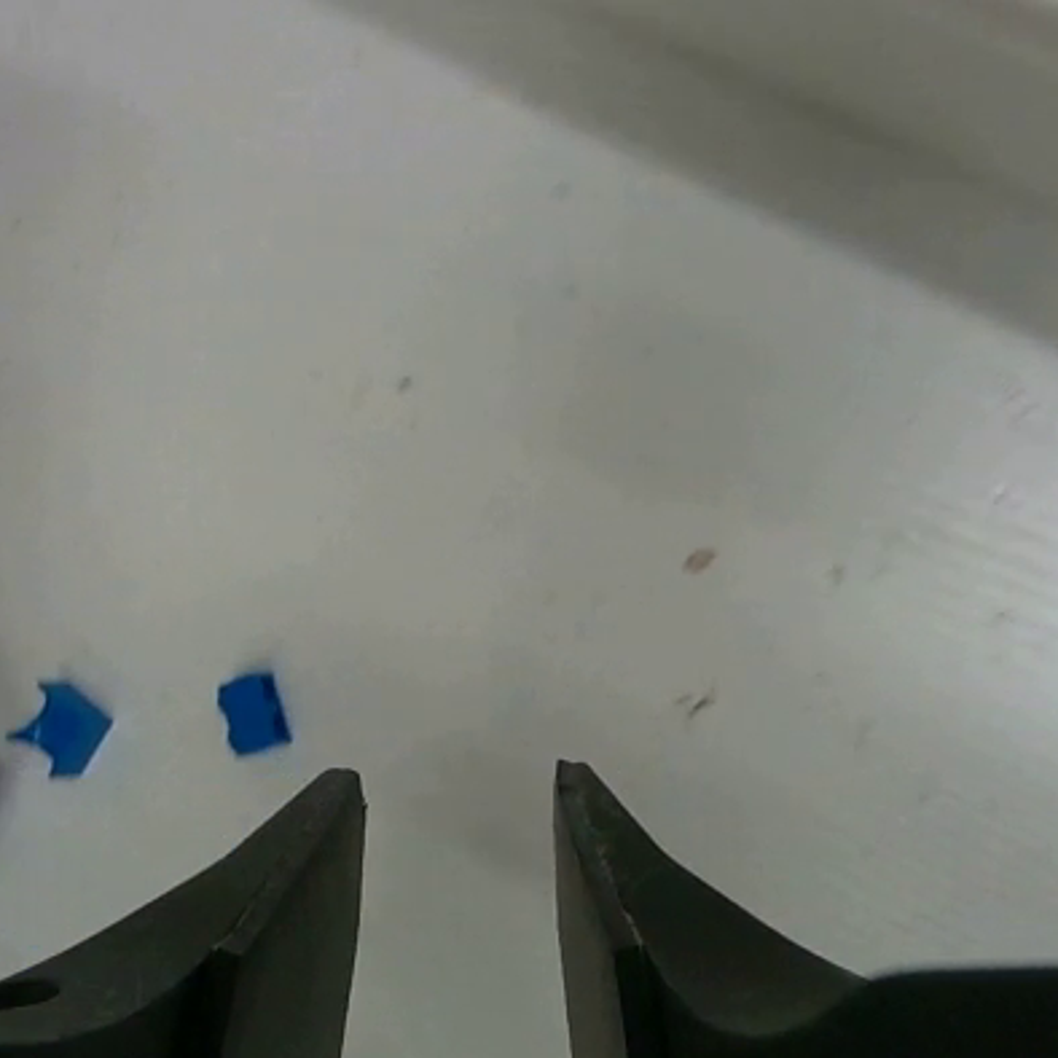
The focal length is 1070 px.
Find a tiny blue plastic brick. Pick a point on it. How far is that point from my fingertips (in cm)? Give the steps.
Where the fingertips would meet: pixel (456, 789), depth ≈ 14.9 cm
Tiny blue plastic brick: pixel (253, 710), depth ≈ 21.8 cm
Ahead = object depth − fingertip depth = 21.8 − 14.9 = 6.9 cm
Right of the fingertips ≈ -4.4 cm
Down from the fingertips ≈ -0.7 cm
Straight-line distance = √(ahead² + right² + down²) = √(6.9² + (-4.4)² + (-0.7)²) = 8.2 cm
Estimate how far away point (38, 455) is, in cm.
24.3
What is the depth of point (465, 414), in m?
0.212
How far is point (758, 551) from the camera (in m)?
0.195
